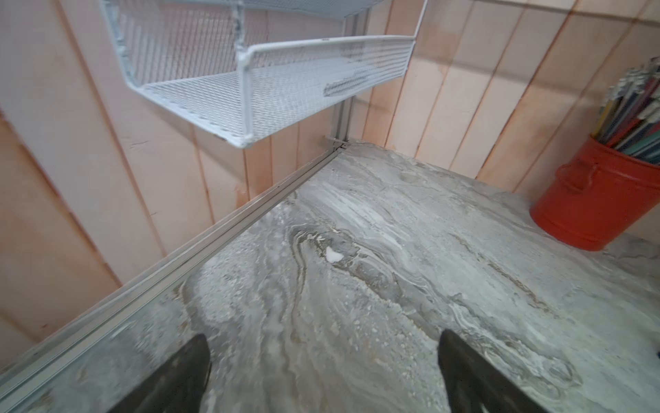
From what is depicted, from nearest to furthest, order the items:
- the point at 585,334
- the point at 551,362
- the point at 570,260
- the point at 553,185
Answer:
the point at 551,362 < the point at 585,334 < the point at 570,260 < the point at 553,185

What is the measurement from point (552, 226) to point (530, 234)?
0.032m

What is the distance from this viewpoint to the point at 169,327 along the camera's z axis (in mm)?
187

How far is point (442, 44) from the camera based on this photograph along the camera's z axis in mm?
387

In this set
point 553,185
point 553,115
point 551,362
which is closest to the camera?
point 551,362

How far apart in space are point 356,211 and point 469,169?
278 millimetres

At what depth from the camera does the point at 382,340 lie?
0.648ft

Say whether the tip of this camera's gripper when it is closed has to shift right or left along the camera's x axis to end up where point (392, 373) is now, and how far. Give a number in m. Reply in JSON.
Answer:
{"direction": "right", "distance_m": 0.055}

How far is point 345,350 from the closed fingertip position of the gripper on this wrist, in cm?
11.1

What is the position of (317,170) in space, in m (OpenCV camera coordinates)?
(-0.010, -0.067, 0.397)

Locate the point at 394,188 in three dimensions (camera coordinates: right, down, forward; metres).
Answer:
(0.116, -0.038, 0.376)

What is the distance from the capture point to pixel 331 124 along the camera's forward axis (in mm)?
499

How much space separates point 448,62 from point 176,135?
1.405 feet

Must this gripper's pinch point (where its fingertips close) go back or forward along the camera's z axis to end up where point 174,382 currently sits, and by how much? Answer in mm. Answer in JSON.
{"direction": "back", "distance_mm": 24}

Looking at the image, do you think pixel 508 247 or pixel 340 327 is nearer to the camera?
pixel 340 327

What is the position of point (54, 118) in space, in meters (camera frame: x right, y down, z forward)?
(-0.188, -0.062, 0.162)

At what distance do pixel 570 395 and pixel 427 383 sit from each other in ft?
0.381

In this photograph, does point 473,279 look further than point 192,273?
Yes

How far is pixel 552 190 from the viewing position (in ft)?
1.074

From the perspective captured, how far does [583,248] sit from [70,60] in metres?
0.563

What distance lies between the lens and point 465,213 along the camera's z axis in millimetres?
345

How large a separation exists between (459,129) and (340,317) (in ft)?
1.301

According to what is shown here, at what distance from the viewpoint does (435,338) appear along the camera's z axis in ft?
0.667

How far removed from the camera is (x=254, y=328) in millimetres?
193

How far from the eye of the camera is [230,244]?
10.06 inches

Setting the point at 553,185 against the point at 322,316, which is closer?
the point at 322,316

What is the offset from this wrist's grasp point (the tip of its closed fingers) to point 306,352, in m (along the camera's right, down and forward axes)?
(-0.013, 0.053, 0.090)
